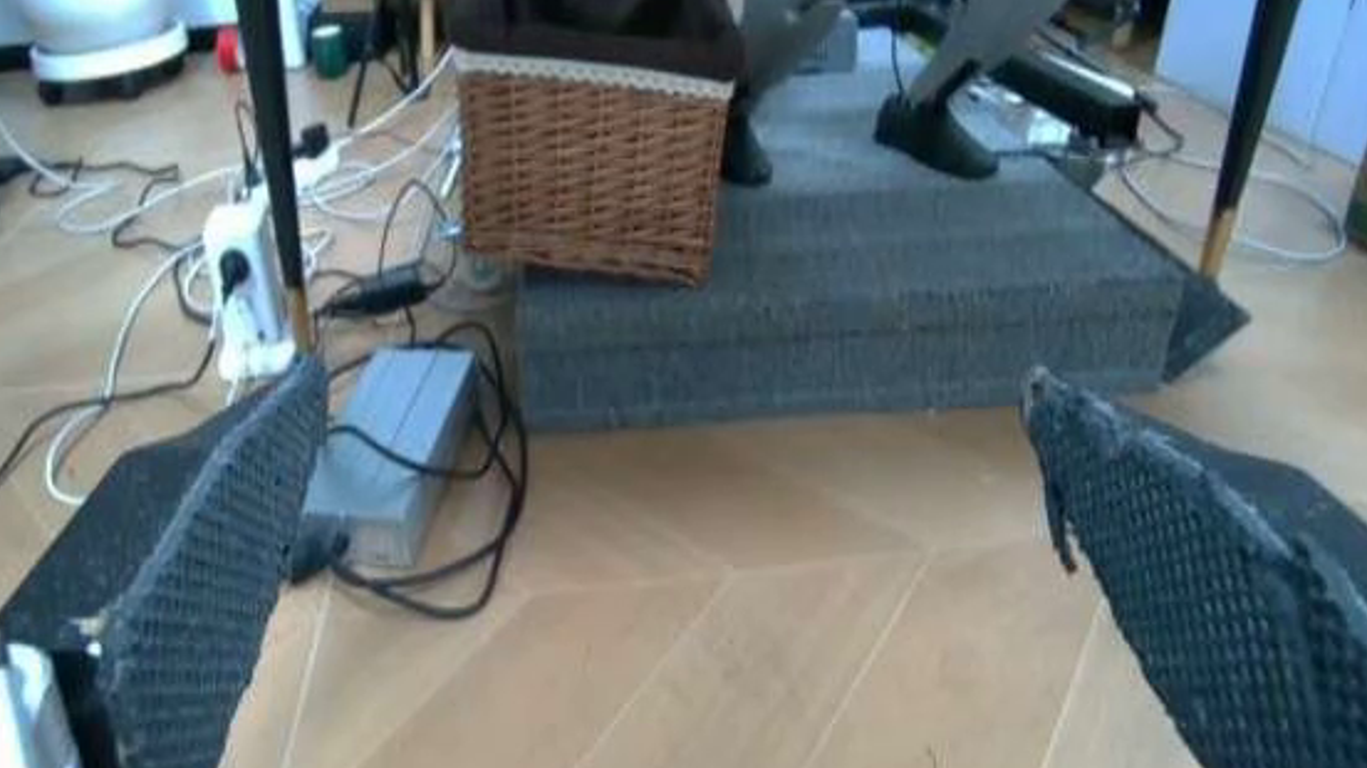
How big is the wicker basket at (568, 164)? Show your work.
Real size ≈ 27.9 cm
Edges: (466, 152), (717, 183)
Size in pixels = sqrt((717 - 466)^2 + (183 - 152)^2) = 253 px
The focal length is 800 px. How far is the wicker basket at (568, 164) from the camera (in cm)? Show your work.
Depth = focal length * real size / size in pixels = 800 * 27.9 / 253 = 88.2 cm
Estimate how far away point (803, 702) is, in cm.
65.2
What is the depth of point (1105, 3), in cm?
188.5
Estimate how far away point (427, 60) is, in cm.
215.7
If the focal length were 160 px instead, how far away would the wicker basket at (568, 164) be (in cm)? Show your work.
Depth = focal length * real size / size in pixels = 160 * 27.9 / 253 = 17.6 cm
